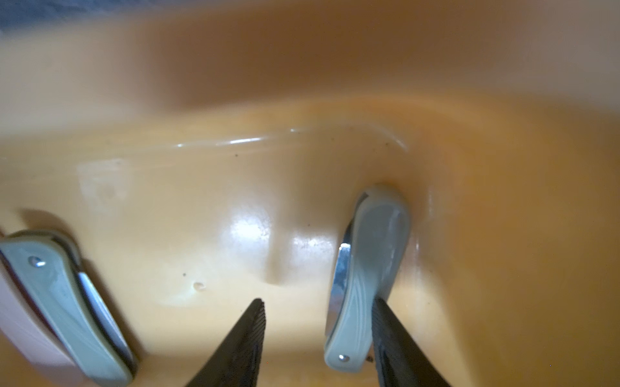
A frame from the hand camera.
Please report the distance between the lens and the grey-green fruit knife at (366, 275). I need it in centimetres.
Roughly 8.7 centimetres.

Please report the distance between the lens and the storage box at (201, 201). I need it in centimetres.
Roughly 9.0 centimetres.

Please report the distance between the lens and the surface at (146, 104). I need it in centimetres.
Roughly 7.6 centimetres.

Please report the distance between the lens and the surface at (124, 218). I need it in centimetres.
Roughly 9.4 centimetres.

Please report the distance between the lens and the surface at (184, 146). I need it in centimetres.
Roughly 8.1 centimetres.

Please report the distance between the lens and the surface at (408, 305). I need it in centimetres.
Roughly 10.7 centimetres.

